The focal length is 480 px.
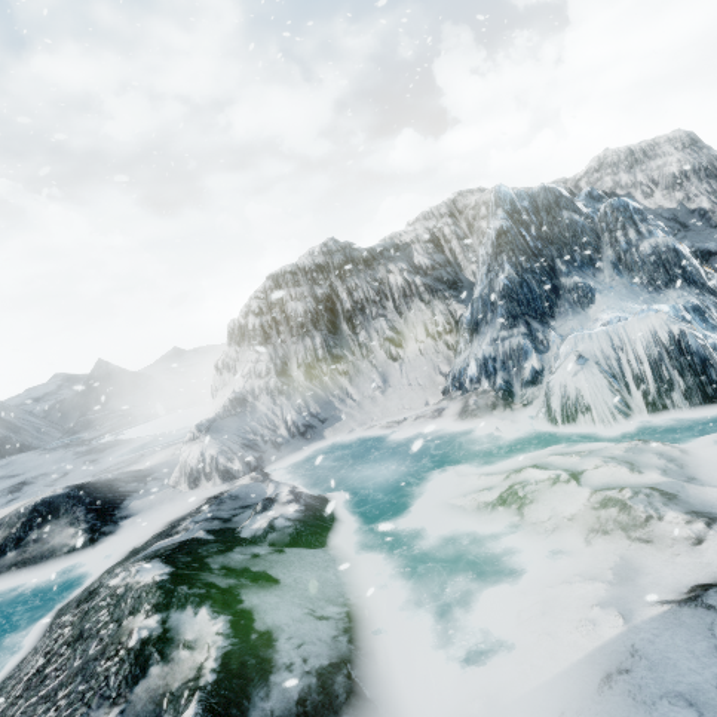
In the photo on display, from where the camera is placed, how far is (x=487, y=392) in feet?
33.8

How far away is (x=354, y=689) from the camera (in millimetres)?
3634

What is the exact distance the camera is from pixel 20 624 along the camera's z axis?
22.7 feet

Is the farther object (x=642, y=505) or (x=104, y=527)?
(x=104, y=527)

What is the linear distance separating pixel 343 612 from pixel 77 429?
2921 cm

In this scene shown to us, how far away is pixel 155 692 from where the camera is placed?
368 centimetres

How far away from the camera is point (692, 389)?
291 inches

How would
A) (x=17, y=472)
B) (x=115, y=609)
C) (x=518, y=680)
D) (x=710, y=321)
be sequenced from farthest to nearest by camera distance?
(x=17, y=472), (x=710, y=321), (x=115, y=609), (x=518, y=680)

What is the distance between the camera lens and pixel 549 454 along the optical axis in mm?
6998

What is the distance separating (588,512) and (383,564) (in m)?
2.46

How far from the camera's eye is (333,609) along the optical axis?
463cm

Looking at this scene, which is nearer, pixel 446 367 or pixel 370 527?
pixel 370 527

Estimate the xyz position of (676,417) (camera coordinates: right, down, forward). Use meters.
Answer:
(5.08, 0.96, 7.34)

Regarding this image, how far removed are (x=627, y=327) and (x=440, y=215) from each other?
36.4 feet

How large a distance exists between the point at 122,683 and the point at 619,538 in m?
4.73

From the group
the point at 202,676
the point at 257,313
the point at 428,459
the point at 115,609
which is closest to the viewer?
the point at 202,676

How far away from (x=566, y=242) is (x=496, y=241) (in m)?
1.97

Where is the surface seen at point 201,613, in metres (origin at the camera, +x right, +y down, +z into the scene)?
(-1.48, 2.42, 4.36)

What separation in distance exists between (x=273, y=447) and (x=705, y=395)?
8632 mm

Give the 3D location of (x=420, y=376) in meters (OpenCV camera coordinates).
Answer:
(1.76, 0.53, 13.22)

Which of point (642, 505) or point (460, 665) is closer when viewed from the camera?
point (460, 665)

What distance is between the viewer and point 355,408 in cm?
1265

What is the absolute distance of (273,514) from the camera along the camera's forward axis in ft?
22.7
